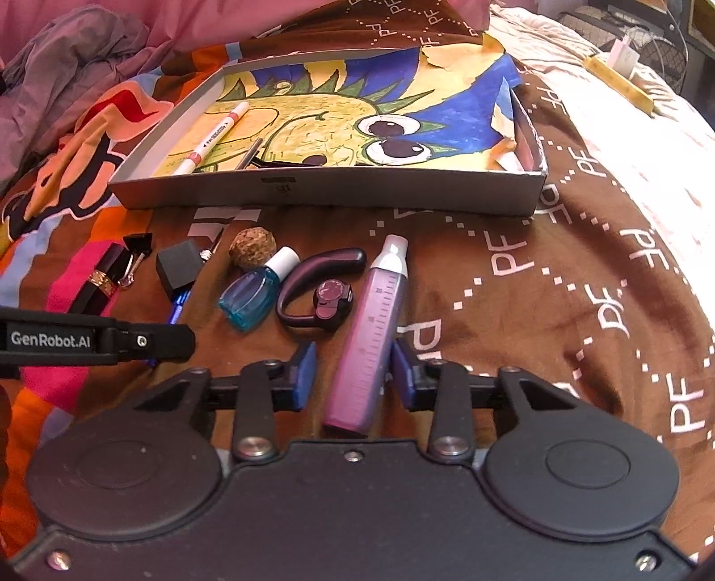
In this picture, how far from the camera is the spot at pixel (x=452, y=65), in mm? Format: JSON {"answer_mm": 299}
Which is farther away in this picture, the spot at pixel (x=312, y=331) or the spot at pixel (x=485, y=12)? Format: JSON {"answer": "spot at pixel (x=485, y=12)"}
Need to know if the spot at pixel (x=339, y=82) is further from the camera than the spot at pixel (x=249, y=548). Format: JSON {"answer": true}
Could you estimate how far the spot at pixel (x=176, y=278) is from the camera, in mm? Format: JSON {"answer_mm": 182}
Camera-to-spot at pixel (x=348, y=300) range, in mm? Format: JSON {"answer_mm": 164}
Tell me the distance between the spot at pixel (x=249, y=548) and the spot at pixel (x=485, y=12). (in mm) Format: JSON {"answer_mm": 669}
